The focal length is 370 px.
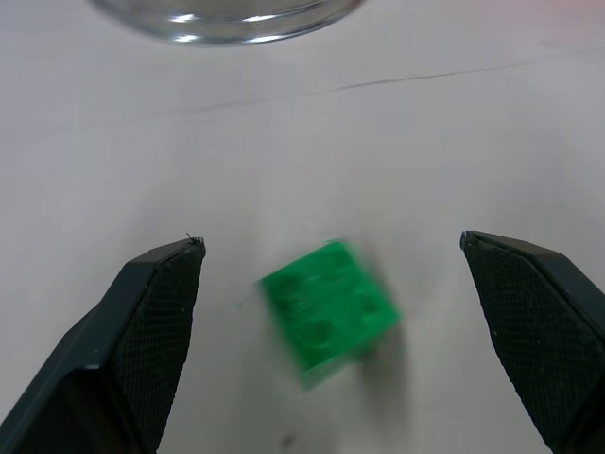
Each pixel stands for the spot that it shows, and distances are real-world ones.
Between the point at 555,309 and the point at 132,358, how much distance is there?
2.86 inches

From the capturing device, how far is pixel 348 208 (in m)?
0.176

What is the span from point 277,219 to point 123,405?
0.121 meters

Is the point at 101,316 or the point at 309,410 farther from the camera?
the point at 309,410

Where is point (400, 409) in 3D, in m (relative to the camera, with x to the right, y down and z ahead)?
(0.034, 0.064, 0.129)

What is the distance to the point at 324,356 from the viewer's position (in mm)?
112

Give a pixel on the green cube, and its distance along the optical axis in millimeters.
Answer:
(328, 313), 119 millimeters

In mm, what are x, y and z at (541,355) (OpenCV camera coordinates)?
(44, 24, 68)

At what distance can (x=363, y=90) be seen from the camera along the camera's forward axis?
0.228 m

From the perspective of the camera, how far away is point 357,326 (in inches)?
4.61

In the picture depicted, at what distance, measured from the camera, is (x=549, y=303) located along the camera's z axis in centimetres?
6.6

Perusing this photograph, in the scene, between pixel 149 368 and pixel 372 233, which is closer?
pixel 149 368

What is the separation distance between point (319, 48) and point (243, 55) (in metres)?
0.051

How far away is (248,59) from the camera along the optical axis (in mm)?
244

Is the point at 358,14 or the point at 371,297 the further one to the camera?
the point at 358,14

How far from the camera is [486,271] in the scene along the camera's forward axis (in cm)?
9.0

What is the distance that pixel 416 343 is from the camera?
13.9 centimetres

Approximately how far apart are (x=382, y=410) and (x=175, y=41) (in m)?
0.256
